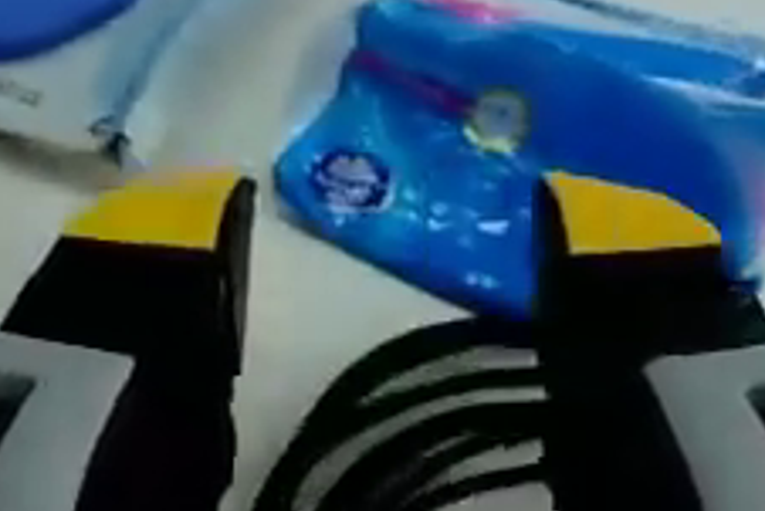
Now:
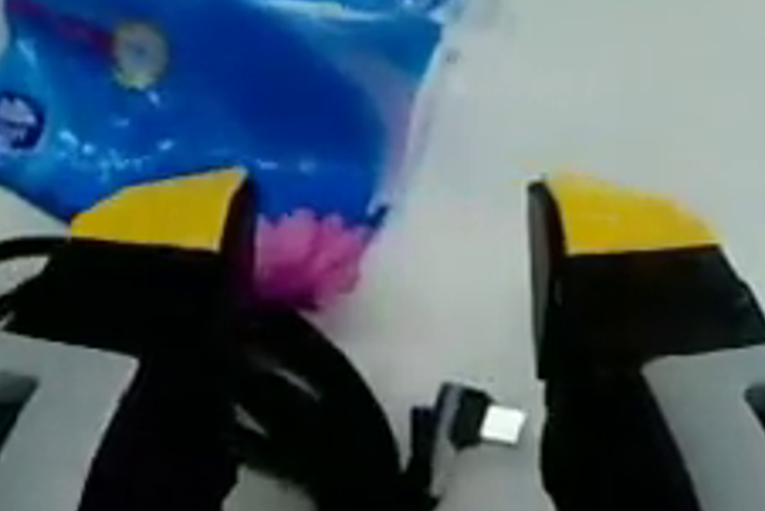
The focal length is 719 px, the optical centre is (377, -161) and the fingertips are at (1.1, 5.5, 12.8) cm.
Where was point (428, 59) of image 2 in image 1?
out of view
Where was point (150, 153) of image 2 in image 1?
[509, 219]
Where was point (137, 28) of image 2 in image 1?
[499, 93]
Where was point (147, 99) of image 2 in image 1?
[509, 165]
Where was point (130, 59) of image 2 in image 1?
[489, 121]
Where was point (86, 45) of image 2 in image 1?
[438, 106]
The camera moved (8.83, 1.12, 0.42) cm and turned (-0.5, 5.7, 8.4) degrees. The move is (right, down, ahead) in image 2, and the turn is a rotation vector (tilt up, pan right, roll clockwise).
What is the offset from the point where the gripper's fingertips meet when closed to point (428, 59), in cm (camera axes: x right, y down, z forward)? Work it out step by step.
In image 1: out of view, so can't triangulate
Depth ≈ 15.9 cm
Right of the camera ≈ 1.2 cm
Down from the camera ≈ 5.0 cm
From the fingertips = (right, down, depth) - fingertips = (1.2, 5.0, 15.9) - (1.1, 5.5, 12.8) = (0.1, -0.5, 3.1) cm
Between the fingers? no
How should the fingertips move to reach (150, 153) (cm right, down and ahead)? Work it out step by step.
In image 1: (509, 219)
Lens distortion: too large to triangulate
Depth ≈ 16.0 cm
Right of the camera ≈ -5.6 cm
Down from the camera ≈ 7.8 cm
From the fingertips = (right, down, depth) - fingertips = (-5.6, 7.8, 16.0) - (1.1, 5.5, 12.8) = (-6.7, 2.3, 3.2) cm
Between the fingers? no
